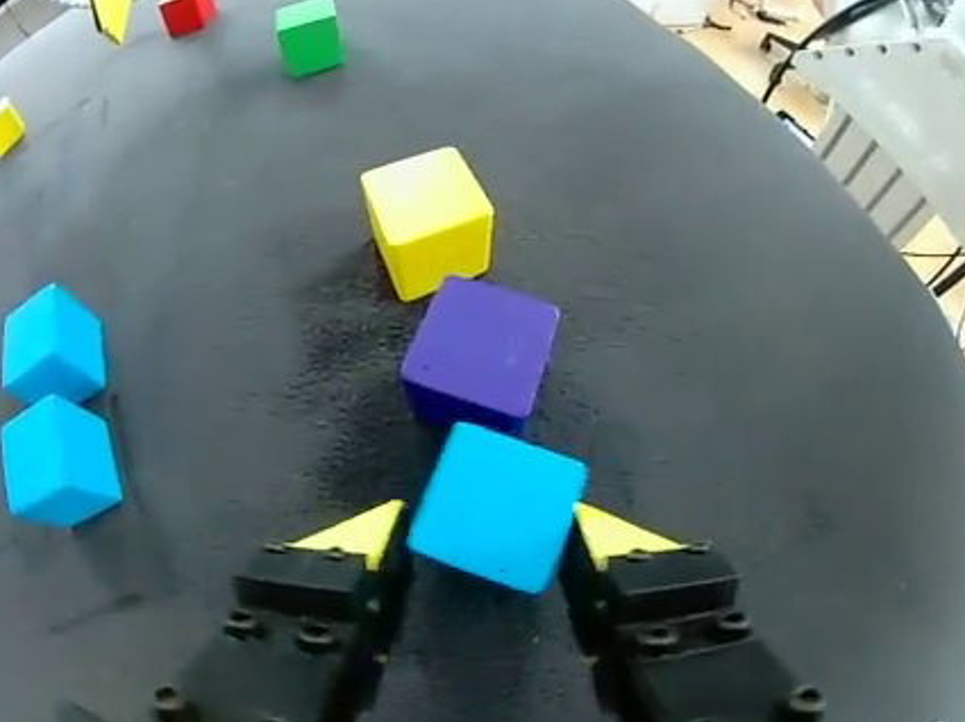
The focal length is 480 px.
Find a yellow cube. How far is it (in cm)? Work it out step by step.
Position in the image: (430, 219)
Endpoints: (376, 242), (488, 198)
Span in the image = √((488 − 376)² + (242 − 198)²) = 120 px
Actual span ≈ 3.3 cm
Depth = focal length × actual span / span in the image = 480 × 3.3 / 120 = 13.2 cm
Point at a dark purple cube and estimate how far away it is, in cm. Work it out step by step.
Position in the image: (484, 353)
Endpoints: (413, 337), (540, 380)
Span in the image = √((540 − 413)² + (380 − 337)²) = 134 px
Actual span ≈ 3.1 cm
Depth = focal length × actual span / span in the image = 480 × 3.1 / 134 = 11.1 cm
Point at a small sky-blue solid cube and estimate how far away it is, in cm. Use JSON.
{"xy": [498, 505], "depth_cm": 9.2}
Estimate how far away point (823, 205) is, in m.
0.18
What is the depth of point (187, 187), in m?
0.17
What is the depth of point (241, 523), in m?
0.12
